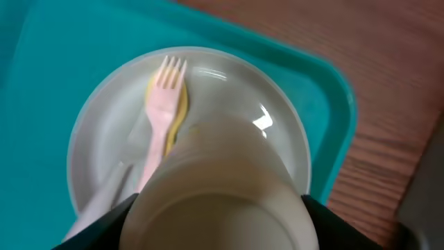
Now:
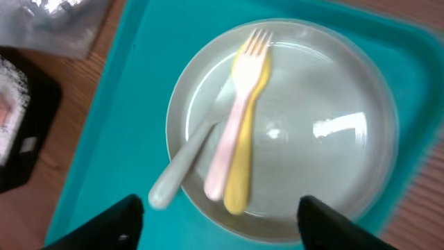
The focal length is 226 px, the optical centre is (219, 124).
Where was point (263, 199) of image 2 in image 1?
hidden
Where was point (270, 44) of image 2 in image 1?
[186, 73]
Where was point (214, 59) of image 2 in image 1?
[123, 90]
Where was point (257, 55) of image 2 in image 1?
[172, 87]
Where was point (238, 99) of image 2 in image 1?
[156, 136]
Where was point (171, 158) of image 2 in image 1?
[81, 212]
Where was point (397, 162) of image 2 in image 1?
[312, 182]
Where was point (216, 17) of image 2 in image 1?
[122, 40]
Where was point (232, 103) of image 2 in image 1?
[150, 139]
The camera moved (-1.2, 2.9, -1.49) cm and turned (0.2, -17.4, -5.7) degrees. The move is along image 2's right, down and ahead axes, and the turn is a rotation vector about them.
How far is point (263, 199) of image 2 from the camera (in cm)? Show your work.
In image 1: hidden, so can't triangulate
Depth by eye ≈ 20.4 cm
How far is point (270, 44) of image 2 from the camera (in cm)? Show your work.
In image 1: (186, 73)
Lens distortion: small
Without the rotation = (186, 73) rotated by (-0.2, 17.4, 5.7) degrees = (260, 74)
Parallax in y = 74 − 44 = 30 px
Pixels from centre = 74 − 124 = -50 px
Depth = (focal length × move down − pixels from centre × move ahead) ÷ parallax = (226 × 2.9 − (-50) × (-1.49)) ÷ 30 = (655.4 − 74.5) ÷ 30 = 580.9 ÷ 30 = 19.4 cm
